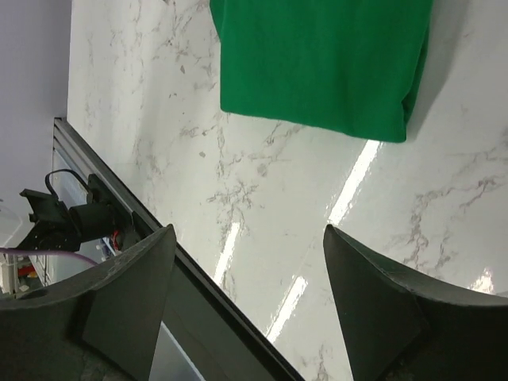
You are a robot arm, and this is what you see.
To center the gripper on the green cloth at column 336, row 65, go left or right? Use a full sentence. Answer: Compared with the jaws, the green cloth is off to the right.
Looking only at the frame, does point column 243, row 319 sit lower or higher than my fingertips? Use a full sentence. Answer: In the frame, point column 243, row 319 appears lower than the fingertips.
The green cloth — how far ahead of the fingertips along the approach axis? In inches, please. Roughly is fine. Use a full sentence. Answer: Counting only the direction the gripper points, the green cloth is ahead of the jaw tips by 5 in.
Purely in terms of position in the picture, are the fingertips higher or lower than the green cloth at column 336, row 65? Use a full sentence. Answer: The fingertips are lower in the picture.
